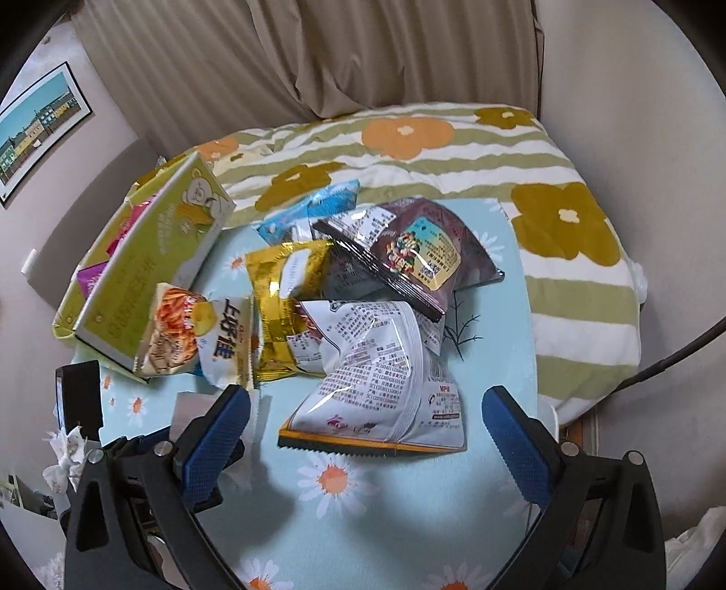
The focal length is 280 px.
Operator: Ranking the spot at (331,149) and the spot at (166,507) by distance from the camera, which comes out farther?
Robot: The spot at (331,149)
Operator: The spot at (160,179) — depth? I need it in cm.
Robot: 33.8 cm
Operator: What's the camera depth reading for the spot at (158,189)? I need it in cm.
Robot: 35.2 cm
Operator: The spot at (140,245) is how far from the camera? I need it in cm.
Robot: 22.8 cm
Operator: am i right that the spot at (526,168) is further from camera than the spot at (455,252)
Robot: Yes
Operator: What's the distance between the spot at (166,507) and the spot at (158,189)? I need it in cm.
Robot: 50.8 cm
